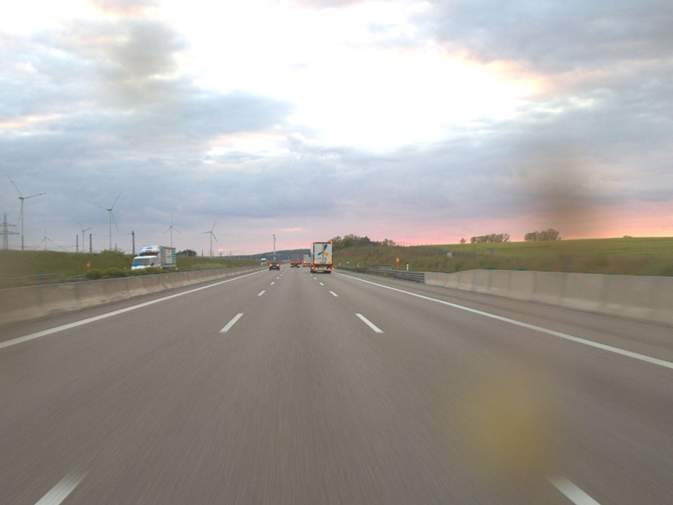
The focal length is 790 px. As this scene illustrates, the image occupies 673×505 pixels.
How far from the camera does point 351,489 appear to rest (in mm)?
5277

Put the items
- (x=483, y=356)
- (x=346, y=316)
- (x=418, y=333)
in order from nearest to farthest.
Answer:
(x=483, y=356), (x=418, y=333), (x=346, y=316)

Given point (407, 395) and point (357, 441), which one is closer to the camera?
point (357, 441)

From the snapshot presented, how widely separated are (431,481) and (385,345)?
28.7ft

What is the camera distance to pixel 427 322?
19.6m

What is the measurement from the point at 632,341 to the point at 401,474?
36.1 feet

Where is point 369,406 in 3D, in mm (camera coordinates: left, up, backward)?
(-339, -1513, -8125)

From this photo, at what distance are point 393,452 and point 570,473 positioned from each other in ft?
4.52

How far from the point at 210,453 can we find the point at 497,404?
3.51 metres

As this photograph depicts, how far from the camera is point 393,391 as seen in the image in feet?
30.3

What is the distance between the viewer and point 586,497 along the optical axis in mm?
5158

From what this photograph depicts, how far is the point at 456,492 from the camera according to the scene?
5.22 m

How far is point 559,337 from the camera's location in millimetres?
16104

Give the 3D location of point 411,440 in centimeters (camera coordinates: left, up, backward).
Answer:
(-63, -152, -667)

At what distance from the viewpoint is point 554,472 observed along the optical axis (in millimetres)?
5787

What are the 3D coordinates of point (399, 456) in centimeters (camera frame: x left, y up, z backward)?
(-49, -151, -614)

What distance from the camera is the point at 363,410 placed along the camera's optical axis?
7.96 metres

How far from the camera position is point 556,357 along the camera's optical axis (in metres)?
12.6

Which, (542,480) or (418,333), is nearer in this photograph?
(542,480)

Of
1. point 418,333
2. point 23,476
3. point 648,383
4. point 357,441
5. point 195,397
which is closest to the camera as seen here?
point 23,476

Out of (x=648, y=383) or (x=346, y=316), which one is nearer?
(x=648, y=383)

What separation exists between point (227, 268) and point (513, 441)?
68.7 meters

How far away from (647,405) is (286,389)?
3.94 metres
